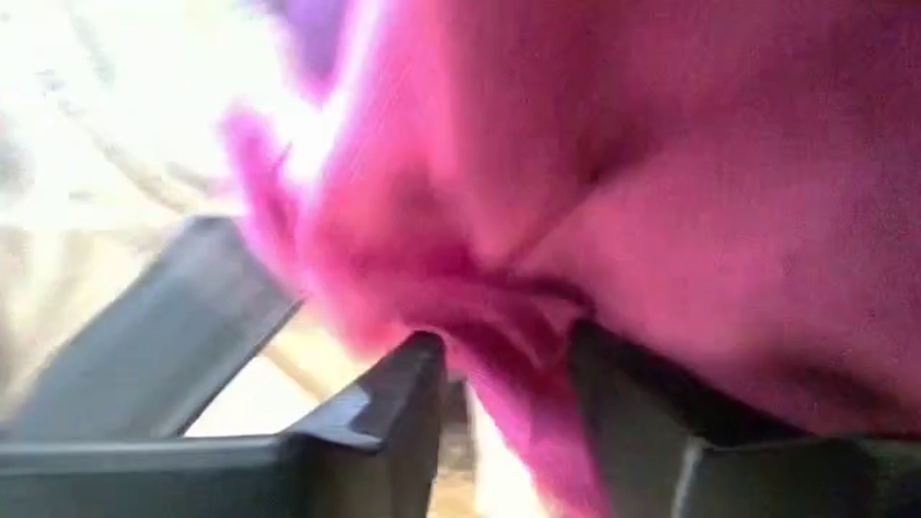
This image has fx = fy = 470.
the magenta towel at (628, 164) L-R distance from jaws - 0.02 m to the right
hand-cam up/down offset from the tool axis to the magenta towel at (628, 164) - 0.04 m up
